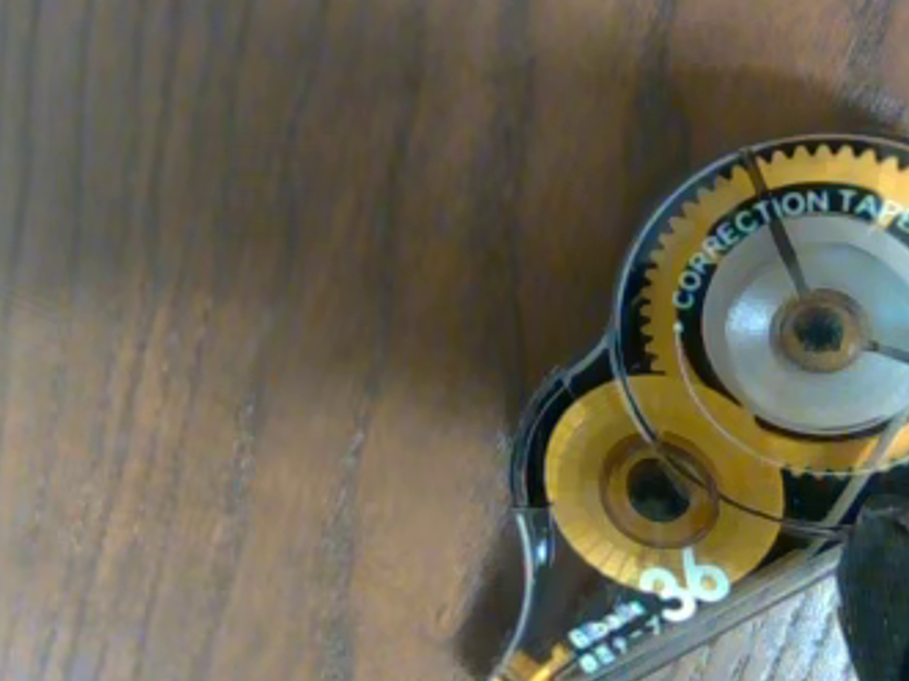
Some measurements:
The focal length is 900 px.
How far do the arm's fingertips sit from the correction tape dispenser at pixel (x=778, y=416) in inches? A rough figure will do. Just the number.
2
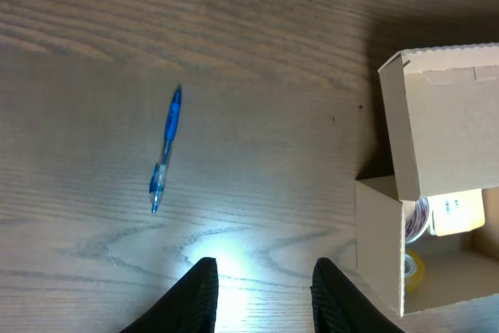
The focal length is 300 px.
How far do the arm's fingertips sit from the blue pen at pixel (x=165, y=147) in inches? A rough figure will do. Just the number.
11
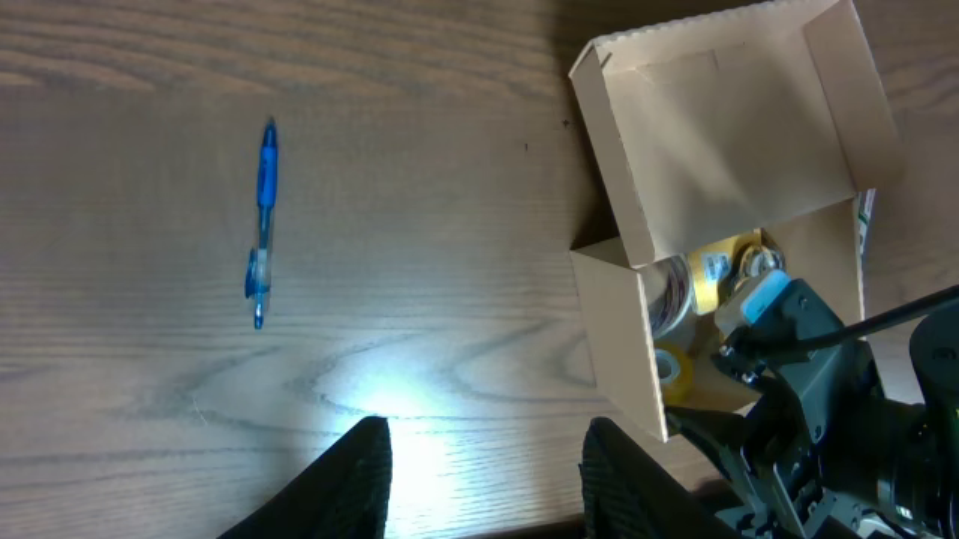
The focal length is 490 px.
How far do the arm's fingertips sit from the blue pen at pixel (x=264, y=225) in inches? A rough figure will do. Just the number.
12
